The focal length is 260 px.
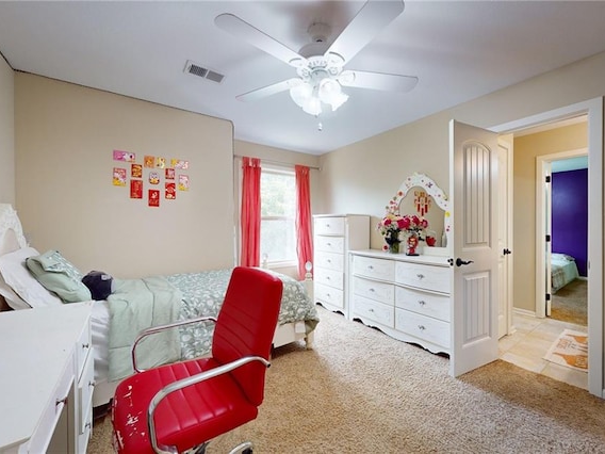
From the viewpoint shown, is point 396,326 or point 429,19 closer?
point 429,19

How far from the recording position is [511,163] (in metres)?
3.02

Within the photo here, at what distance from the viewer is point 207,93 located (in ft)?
8.63

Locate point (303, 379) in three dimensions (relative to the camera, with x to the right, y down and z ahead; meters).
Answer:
(0.01, 1.25, 2.13)

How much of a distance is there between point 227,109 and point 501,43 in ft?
8.29

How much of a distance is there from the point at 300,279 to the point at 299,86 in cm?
325

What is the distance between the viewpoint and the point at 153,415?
3.21ft

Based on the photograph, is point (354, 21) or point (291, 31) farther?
point (291, 31)

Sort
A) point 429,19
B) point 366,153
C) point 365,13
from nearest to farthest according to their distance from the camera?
1. point 365,13
2. point 429,19
3. point 366,153

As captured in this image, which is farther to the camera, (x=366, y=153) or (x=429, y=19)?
(x=366, y=153)

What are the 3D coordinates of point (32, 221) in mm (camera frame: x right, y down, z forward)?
(-2423, -51, 2361)

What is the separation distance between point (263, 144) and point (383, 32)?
2.67 m

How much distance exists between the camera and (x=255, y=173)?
4.00 m

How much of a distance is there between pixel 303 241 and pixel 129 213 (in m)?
2.53

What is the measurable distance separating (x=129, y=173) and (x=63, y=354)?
2344 mm

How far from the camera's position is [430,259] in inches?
104

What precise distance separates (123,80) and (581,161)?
726 cm

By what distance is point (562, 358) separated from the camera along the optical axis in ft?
8.00

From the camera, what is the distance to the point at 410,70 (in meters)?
2.18

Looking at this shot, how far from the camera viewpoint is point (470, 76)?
88.3 inches

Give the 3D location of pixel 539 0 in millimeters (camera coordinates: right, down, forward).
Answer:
(1336, -1273, 1468)

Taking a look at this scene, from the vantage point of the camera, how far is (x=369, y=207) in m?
3.86

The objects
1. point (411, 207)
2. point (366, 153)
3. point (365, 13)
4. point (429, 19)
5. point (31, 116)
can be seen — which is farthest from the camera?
point (366, 153)
